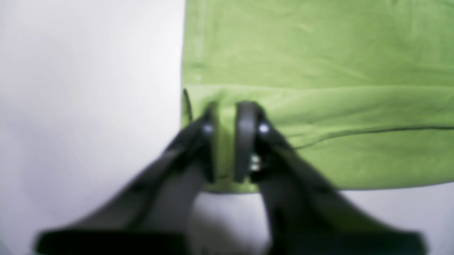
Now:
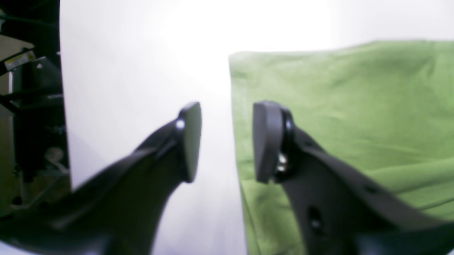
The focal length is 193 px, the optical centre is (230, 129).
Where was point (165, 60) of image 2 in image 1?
[106, 150]
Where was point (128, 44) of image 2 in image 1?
[46, 117]
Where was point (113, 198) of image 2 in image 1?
on the gripper
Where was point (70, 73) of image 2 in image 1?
out of view
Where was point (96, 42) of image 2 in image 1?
out of view
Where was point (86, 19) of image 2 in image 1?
out of view
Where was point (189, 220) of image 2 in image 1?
out of view
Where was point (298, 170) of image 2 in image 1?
on the gripper
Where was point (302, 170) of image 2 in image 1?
on the gripper
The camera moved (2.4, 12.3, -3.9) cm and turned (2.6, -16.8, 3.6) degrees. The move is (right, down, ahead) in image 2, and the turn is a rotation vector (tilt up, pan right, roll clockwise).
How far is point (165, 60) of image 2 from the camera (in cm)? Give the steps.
Same point in image 1: (106, 150)
Lens distortion: small
Corrected for the turn = (106, 150) rotated by (-2.6, 16.8, -3.6) degrees = (176, 161)
Parallax in y = 161 - 60 = 101 px
Pixels from centre = 161 - 129 = 32 px
Depth = (focal length * move down - pixels from centre * move ahead) / parallax = (193 * 12.3 - 32 * (-3.9)) / 101 = (2373.9 - (-124.8)) / 101 = 2498.7 / 101 = 24.7 cm
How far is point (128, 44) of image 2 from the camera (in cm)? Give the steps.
Same point in image 1: (46, 117)
Lens distortion: small
Corrected for the turn = (46, 117) rotated by (-2.6, 16.8, -3.6) degrees = (132, 135)
Parallax in y = 135 - 44 = 91 px
Pixels from centre = 135 - 129 = 6 px
Depth = (focal length * move down - pixels from centre * move ahead) / parallax = (193 * 12.3 - 6 * (-3.9)) / 91 = (2373.9 - (-23.4)) / 91 = 2397.3 / 91 = 26.3 cm
